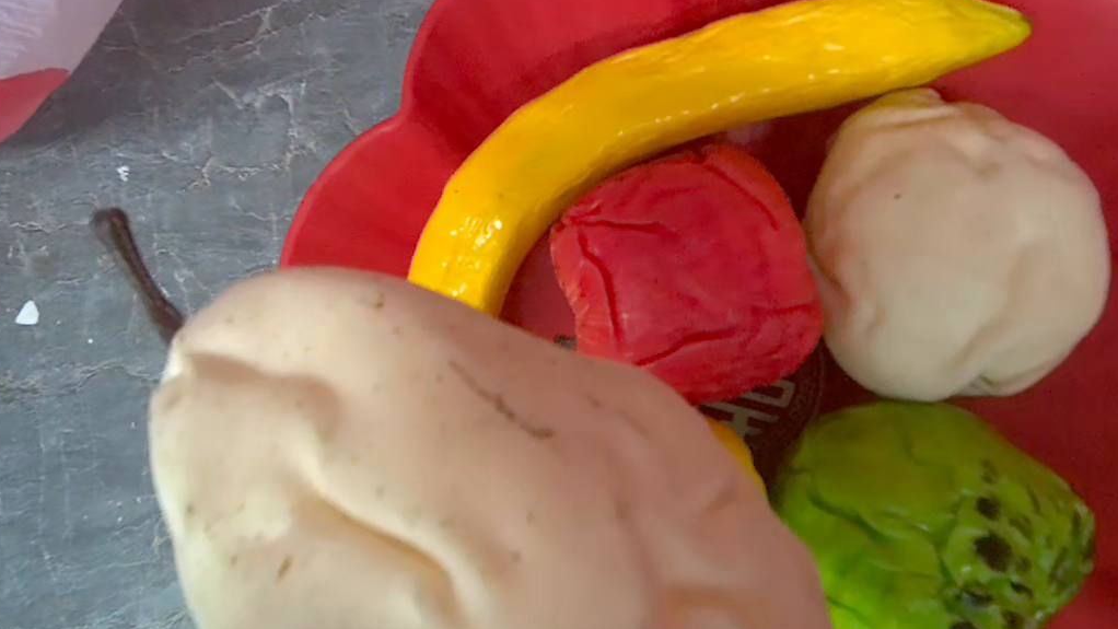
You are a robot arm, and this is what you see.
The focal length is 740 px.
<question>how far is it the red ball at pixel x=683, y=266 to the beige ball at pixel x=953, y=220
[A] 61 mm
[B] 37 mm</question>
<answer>[A] 61 mm</answer>
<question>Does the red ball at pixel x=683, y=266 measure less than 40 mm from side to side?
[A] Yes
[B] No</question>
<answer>[B] No</answer>
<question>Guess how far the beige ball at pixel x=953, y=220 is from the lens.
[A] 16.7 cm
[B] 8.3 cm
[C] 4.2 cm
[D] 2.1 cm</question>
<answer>[A] 16.7 cm</answer>
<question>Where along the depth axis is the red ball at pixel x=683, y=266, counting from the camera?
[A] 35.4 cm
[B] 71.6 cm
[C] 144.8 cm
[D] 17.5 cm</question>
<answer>[D] 17.5 cm</answer>
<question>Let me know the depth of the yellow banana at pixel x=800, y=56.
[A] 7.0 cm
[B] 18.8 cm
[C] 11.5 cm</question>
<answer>[B] 18.8 cm</answer>
